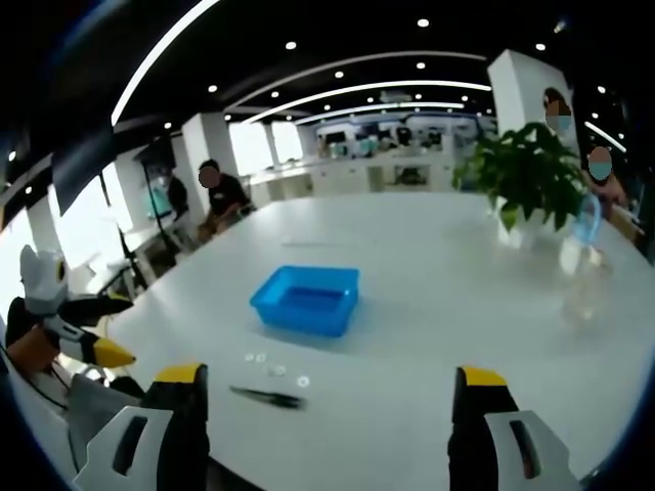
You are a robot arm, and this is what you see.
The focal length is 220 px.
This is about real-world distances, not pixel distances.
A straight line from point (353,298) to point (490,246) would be forty-two centimetres long.
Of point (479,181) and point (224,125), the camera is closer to point (479,181).
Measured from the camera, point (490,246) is forty-six centimetres away.
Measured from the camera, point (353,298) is thirty-five centimetres away.
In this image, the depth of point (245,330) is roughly thirty-six centimetres.
